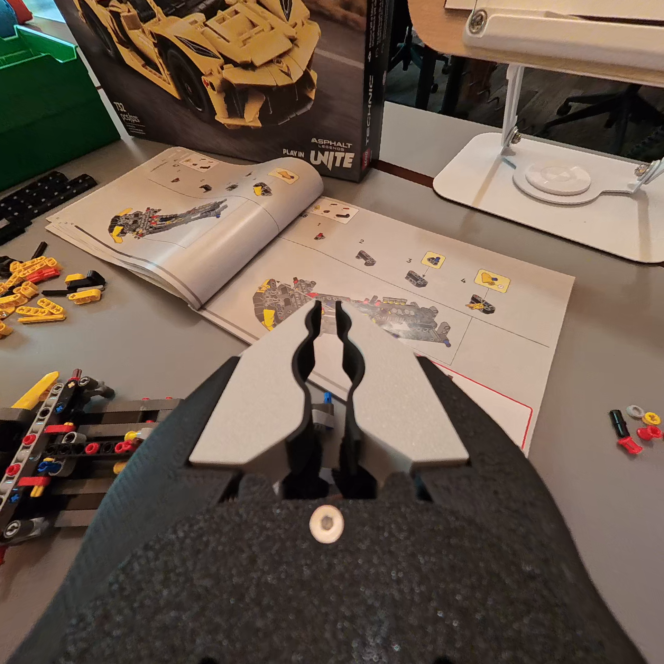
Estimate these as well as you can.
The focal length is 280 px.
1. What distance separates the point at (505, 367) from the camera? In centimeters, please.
About 19.9 cm from the camera.
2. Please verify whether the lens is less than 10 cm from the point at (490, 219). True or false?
false
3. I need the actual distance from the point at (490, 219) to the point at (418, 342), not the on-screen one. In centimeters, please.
The distance is about 17.4 cm.
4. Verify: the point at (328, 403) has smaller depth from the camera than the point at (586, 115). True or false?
true
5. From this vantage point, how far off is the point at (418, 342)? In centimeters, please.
Maybe 21.4 cm.
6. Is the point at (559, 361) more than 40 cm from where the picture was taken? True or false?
false
